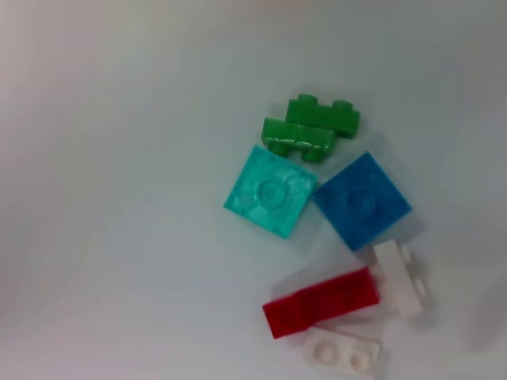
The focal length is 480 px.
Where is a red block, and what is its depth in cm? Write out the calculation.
Position in the image: (342, 294)
Edges: (269, 322), (374, 283)
Size in the image = sqrt((374 - 269)^2 + (322 - 283)^2) = 112 px
True size ≈ 4.8 cm
Depth = focal length * true size / size in the image = 480 * 4.8 / 112 = 20.6 cm
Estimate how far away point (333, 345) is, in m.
0.206
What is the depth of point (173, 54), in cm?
23.1
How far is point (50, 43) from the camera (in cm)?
23.6
